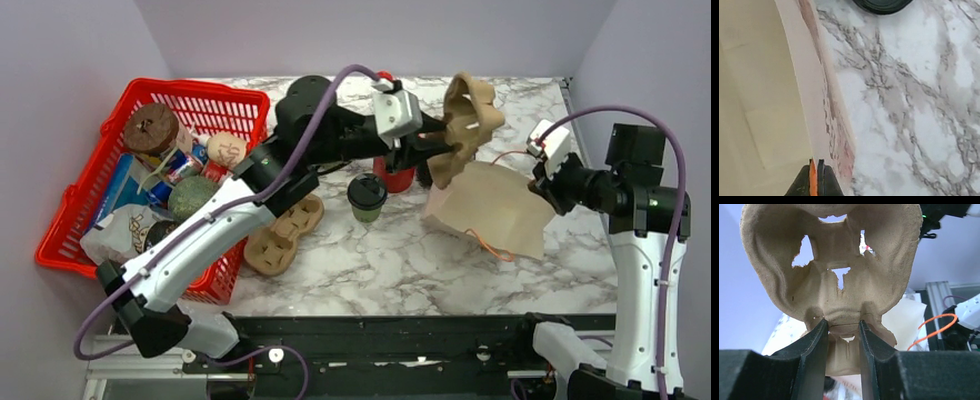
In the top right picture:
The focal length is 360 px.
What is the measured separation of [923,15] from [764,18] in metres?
0.26

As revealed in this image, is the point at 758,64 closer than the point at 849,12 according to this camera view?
Yes

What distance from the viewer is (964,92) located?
0.49m

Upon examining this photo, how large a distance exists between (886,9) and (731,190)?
0.930ft

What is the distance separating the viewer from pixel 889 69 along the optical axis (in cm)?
46.2

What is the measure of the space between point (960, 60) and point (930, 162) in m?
0.14

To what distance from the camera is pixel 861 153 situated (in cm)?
44.0

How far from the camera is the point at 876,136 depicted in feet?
1.47

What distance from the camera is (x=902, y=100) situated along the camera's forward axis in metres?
0.46

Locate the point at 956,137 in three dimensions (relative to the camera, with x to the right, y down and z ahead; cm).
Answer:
(14.5, 5.4, 48.5)

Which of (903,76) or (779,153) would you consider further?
(903,76)

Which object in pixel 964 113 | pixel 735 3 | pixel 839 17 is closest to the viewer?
pixel 735 3

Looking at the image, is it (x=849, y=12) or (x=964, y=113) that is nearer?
(x=849, y=12)

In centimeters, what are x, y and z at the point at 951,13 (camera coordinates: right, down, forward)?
(13.8, -11.4, 49.8)

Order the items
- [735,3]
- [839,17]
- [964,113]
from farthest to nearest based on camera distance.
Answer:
[964,113] → [839,17] → [735,3]

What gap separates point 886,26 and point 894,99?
9.4 cm

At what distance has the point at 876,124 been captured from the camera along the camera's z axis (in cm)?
45.0

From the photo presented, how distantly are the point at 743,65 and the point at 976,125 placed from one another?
339 millimetres

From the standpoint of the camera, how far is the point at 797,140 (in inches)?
11.74

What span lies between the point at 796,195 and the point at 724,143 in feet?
0.63

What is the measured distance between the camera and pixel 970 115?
0.49 metres

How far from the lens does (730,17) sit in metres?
0.29

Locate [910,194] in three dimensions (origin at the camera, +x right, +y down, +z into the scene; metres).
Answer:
(0.080, 0.126, 0.457)
